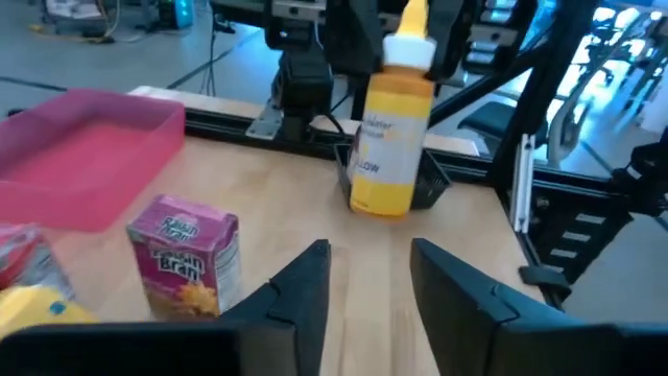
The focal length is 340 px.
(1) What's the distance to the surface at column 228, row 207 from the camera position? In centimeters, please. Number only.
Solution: 45.7
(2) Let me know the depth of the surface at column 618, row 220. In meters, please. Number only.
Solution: 0.572
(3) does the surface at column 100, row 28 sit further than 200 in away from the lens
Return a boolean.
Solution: false
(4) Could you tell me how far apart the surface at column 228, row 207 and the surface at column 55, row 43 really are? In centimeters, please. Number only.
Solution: 432.2
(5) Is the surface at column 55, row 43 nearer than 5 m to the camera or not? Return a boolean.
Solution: true
